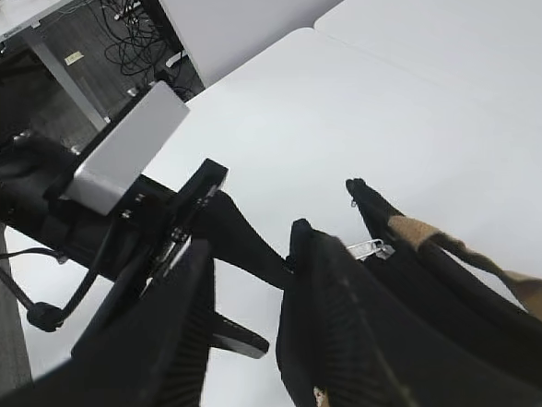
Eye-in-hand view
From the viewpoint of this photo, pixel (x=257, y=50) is 29.7 in away.
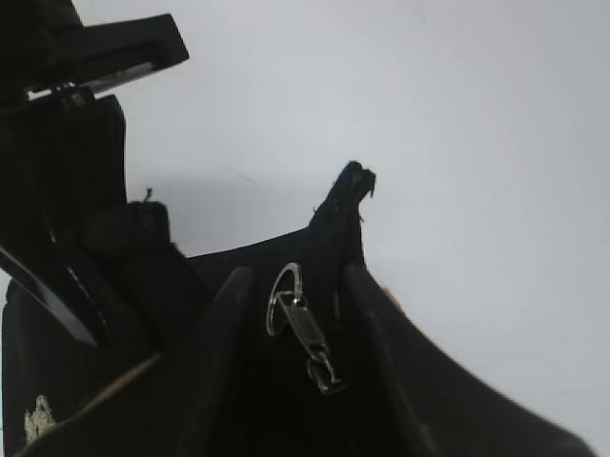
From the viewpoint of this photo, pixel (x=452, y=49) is 18.2 in away.
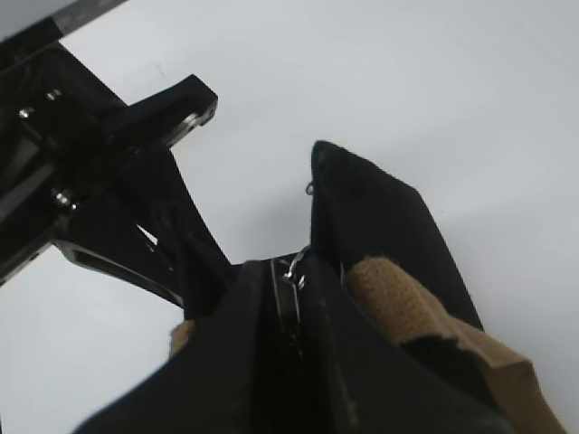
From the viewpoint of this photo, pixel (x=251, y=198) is 16.4 in away.
